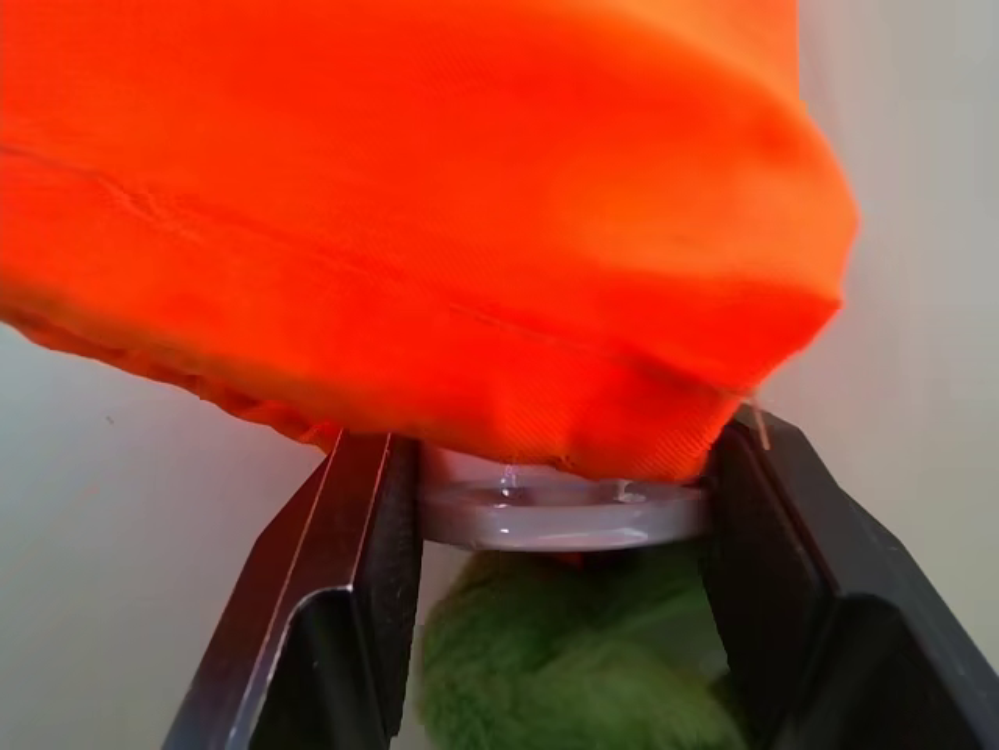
Give an estimate of the overall length of the white tube. Answer in a sentence. Answer: Measured end to end, the white tube is approximately 3.0 cm.
